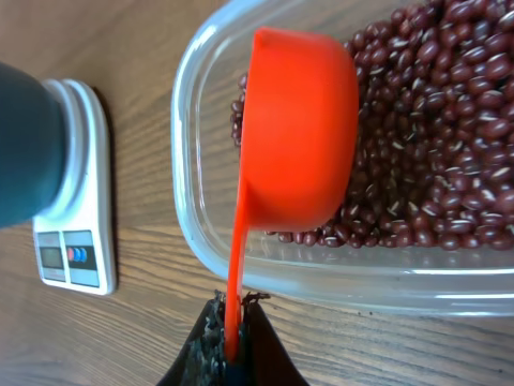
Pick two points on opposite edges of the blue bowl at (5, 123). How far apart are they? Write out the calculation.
Physical span ≈ 13.8 cm
Edge pixels: (5, 64), (5, 226)
Apparent span = 226 - 64 = 162 px
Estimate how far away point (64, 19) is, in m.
0.432
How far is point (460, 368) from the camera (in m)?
0.149
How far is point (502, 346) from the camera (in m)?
0.140
